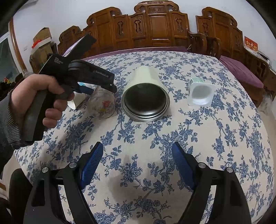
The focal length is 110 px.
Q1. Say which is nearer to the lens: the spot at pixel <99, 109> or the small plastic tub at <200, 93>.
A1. the small plastic tub at <200, 93>

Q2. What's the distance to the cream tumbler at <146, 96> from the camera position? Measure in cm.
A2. 22.5 centimetres

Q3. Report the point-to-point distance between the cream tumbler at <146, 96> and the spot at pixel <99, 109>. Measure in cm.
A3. 11.8 centimetres

